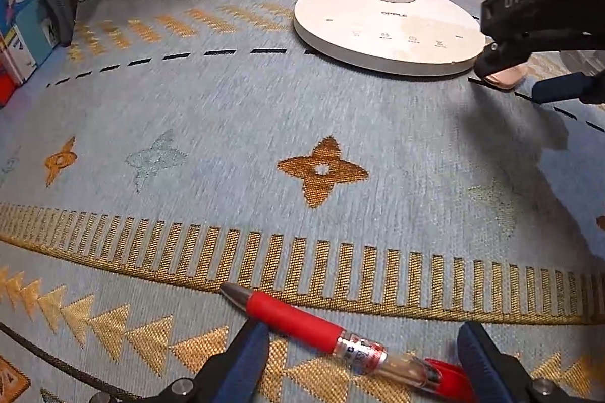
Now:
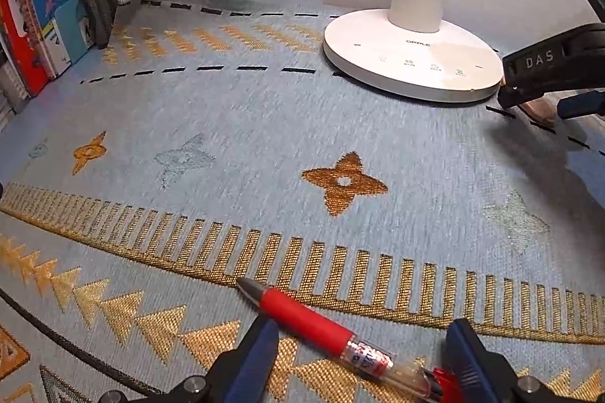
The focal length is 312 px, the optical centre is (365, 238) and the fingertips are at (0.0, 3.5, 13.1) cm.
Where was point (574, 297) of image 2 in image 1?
[564, 278]
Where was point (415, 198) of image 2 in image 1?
[397, 183]
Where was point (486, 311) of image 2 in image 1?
[475, 298]
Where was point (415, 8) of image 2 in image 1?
out of view
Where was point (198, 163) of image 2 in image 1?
[169, 162]
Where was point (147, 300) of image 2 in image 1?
[133, 313]
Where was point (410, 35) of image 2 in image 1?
[386, 5]
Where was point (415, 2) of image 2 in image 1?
out of view
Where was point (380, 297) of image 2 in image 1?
[367, 291]
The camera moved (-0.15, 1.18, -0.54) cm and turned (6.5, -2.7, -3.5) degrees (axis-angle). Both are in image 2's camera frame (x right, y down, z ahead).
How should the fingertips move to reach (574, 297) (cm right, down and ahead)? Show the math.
In image 1: (564, 278)
Lens distortion: too large to triangulate
Depth ≈ 14.4 cm
Right of the camera ≈ 11.8 cm
Down from the camera ≈ 3.3 cm
Offset = (right, down, depth) - fingertips = (11.8, 3.3, 14.4) - (0.0, 3.5, 13.1) = (11.8, -0.2, 1.3) cm
Would closing now pinch that exact spot? no
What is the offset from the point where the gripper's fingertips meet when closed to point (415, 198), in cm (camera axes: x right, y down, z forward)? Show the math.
In image 1: (397, 183)
Lens distortion: small
Corrected for the turn = (397, 183) rotated by (-6.5, 2.7, 3.5) degrees = (414, 221)
Parallax in y = 221 - 198 = 23 px
Pixels from centre = 221 - 238 = -17 px
Depth = (focal length * move down - pixels from centre * move ahead) / parallax = (312 * 1.18 - (-17) * (-0.54)) / 23 = (368.16 - 9.18) / 23 = 358.98 / 23 = 15.6 cm
Right of the camera = (x - centre x) * depth / focal length = (415 - 365) * 15.6 / 312 = 2.5 cm
Down from the camera = (y - centre y) * depth / focal length = (198 - 238) * 15.6 / 312 = -2.0 cm
Offset = (right, down, depth) - fingertips = (2.5, -2.0, 15.6) - (0.0, 3.5, 13.1) = (2.5, -5.5, 2.5) cm
Would closing now pinch that exact spot? no
